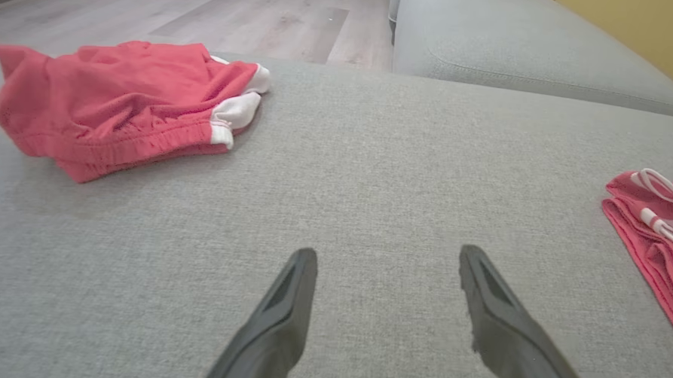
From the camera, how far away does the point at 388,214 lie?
0.767 ft

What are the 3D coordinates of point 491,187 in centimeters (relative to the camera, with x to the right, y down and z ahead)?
(11.3, -0.2, 25.9)

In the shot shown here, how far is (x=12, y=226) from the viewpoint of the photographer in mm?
224

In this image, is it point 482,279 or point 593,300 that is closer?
point 482,279

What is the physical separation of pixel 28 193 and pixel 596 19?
1447 mm

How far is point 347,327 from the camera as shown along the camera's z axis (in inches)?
6.94

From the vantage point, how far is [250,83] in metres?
0.344

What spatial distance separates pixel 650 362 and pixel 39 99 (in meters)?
0.365

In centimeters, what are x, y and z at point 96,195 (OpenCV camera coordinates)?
(-14.6, 0.5, 24.4)

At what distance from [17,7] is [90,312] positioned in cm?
229.3

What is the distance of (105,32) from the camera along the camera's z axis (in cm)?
163.8

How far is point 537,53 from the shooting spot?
26.37 inches

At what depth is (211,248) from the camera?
0.210 meters

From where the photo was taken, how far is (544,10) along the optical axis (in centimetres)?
97.6

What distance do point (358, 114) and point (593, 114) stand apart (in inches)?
10.73

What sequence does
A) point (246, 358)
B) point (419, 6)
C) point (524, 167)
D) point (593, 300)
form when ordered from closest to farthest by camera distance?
point (246, 358) < point (593, 300) < point (524, 167) < point (419, 6)

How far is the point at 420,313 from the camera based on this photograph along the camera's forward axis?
181 mm

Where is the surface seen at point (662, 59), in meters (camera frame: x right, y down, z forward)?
(0.766, -0.312, 0.787)

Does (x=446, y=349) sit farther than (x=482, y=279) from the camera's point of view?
Yes

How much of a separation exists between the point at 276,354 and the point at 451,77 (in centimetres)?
66.3

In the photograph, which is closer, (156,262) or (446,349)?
(446,349)

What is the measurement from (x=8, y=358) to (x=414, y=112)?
1.046ft

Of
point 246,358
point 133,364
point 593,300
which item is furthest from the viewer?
point 593,300
